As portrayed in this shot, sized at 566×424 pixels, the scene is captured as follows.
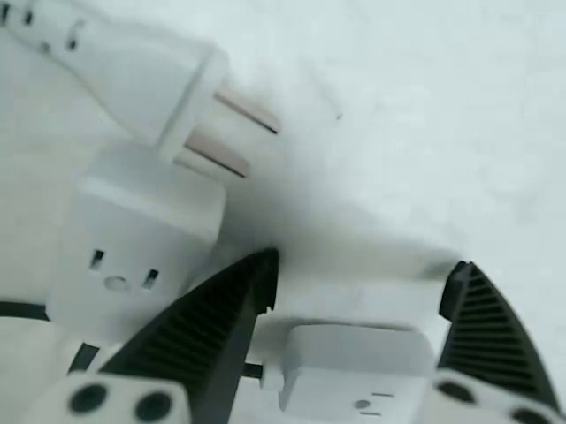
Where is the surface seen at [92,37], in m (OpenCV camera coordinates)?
(-0.032, -0.029, 0.070)

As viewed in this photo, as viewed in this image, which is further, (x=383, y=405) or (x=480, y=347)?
(x=383, y=405)

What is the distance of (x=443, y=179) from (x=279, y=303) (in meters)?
0.07

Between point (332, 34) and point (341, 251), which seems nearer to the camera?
point (332, 34)

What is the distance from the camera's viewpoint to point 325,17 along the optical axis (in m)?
0.08

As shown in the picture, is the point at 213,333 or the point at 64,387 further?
the point at 213,333

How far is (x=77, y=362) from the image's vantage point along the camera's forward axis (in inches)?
5.55

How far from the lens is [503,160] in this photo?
10.0cm

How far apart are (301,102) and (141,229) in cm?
4.5

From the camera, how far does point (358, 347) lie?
0.13m

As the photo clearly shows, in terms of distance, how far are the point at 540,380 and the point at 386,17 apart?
0.08 metres

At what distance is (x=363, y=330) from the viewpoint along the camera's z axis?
0.13m

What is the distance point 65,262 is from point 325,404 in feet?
0.28

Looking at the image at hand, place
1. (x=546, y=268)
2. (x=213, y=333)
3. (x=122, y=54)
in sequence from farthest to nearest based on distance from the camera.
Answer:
(x=546, y=268) → (x=213, y=333) → (x=122, y=54)

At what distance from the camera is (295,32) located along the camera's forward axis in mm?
82

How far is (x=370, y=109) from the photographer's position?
0.301ft

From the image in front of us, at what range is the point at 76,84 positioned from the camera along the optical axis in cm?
8.5

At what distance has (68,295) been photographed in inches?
3.84

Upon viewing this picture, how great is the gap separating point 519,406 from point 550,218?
0.202 ft

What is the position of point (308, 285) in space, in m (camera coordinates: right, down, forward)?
(0.010, 0.025, 0.127)

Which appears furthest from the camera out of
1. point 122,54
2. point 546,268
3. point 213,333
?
point 546,268

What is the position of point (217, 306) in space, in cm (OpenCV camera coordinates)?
(-1.5, 2.5, 10.0)

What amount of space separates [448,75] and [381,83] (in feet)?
0.05
